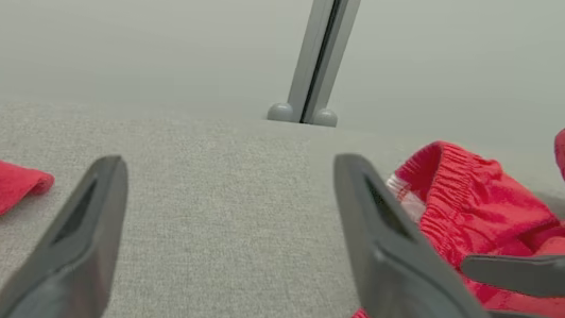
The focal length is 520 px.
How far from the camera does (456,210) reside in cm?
27.7

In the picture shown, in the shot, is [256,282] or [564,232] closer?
[256,282]

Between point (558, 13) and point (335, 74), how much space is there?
0.344m

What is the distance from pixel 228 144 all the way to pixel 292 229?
0.367 feet

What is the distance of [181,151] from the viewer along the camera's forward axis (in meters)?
0.371

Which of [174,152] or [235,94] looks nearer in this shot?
[174,152]

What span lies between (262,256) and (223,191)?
0.062m

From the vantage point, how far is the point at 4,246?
249 millimetres

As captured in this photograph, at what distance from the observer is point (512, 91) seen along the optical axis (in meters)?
0.857

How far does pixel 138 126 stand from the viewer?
39.3 centimetres

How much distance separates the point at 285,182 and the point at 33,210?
6.36 inches

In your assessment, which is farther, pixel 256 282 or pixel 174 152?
pixel 174 152

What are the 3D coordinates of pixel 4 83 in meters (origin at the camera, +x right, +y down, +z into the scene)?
(-0.383, -0.104, 0.687)

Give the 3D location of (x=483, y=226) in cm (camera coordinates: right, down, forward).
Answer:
(10.1, 3.3, 27.3)

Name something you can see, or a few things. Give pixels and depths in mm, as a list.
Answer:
- garment [497,207]: 285 mm

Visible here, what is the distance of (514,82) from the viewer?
0.846m

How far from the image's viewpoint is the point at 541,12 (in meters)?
0.787

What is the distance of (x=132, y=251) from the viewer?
0.266 meters
